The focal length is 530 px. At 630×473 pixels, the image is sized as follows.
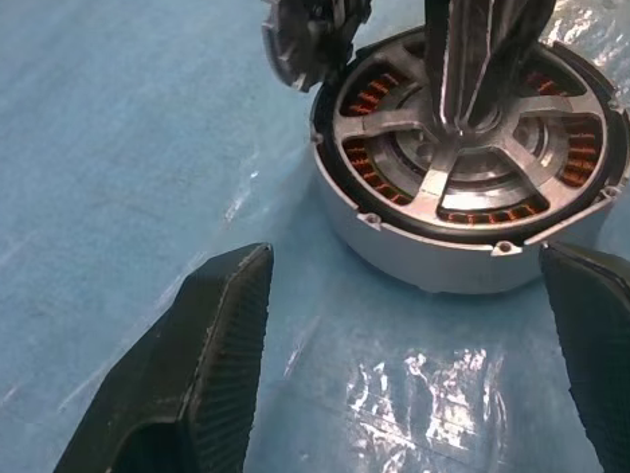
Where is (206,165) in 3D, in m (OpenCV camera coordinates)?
(-0.039, -0.026, 0.194)

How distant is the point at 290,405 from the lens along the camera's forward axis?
14.3cm

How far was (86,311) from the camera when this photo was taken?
0.540 feet

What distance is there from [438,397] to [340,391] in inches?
1.02

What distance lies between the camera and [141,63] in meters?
0.236

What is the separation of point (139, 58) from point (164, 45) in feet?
0.045

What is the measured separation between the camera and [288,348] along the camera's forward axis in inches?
6.01

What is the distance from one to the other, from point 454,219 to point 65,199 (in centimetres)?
13.7

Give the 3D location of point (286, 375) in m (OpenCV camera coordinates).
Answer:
(-0.008, 0.038, 0.148)

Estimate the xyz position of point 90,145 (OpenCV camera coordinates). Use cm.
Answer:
(-8.6, -3.5, 20.7)

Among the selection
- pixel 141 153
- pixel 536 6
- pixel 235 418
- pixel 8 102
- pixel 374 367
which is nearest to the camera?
pixel 235 418

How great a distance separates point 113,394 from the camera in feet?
0.219

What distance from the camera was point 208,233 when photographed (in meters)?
0.177

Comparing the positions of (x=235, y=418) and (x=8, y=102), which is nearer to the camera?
(x=235, y=418)

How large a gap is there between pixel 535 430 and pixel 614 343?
2.69 inches

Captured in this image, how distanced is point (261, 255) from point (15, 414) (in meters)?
0.101

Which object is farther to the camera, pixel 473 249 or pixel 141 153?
pixel 141 153

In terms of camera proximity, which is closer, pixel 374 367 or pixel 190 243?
pixel 374 367

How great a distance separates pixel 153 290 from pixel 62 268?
32 millimetres

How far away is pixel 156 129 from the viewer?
0.681 ft

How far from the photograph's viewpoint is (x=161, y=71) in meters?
0.230

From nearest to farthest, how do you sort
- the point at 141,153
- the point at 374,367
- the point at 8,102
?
the point at 374,367 < the point at 141,153 < the point at 8,102

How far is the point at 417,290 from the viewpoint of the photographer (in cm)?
15.7
